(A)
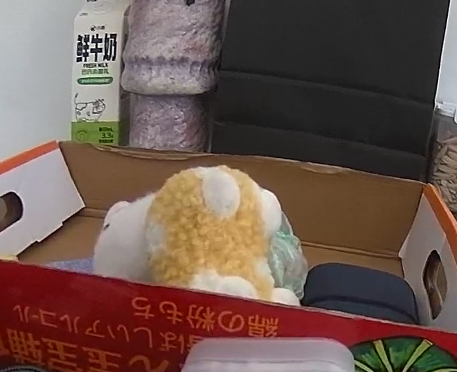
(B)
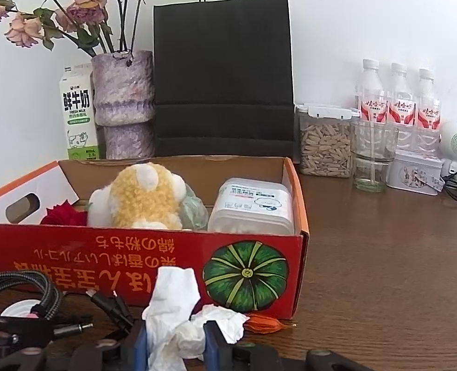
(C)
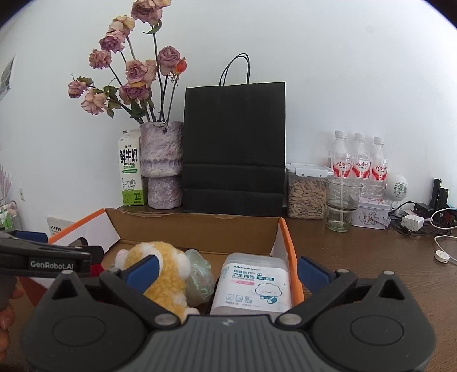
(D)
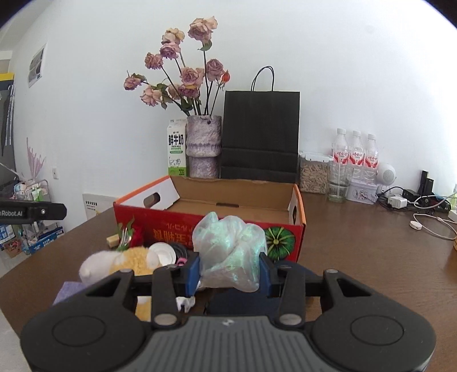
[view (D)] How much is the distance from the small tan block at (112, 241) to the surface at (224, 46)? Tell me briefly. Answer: Estimated: 78.7 centimetres.
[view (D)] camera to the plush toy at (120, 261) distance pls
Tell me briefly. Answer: Maybe 21.2 centimetres.
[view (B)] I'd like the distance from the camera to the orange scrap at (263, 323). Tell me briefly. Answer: Maybe 22.6 centimetres.
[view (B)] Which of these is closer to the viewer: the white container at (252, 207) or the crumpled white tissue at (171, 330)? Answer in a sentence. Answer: The crumpled white tissue sits closer.
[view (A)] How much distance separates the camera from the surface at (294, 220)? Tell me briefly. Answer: 40.5 centimetres or so.
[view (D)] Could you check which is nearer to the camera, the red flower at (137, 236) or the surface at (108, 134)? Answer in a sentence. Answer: The closer one is the red flower at (137, 236).
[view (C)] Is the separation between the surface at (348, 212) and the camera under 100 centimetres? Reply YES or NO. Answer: YES
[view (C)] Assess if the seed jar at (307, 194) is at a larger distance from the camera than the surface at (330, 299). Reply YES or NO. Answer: YES
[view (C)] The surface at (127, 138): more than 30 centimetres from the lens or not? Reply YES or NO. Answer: YES
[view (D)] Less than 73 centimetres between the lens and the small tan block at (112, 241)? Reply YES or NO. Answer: YES
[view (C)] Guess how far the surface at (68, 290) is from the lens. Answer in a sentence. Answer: It's 6.5 centimetres away.
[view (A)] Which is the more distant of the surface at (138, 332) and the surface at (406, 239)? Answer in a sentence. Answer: The surface at (406, 239) is the farther one.
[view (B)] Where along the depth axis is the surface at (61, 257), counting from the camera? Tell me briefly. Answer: Somewhere near 24.6 centimetres.
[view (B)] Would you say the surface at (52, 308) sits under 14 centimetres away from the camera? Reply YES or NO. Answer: NO
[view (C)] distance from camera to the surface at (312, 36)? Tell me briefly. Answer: Maybe 43.8 centimetres.
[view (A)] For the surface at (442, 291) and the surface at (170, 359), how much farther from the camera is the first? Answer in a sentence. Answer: I'd say 7.4 centimetres.
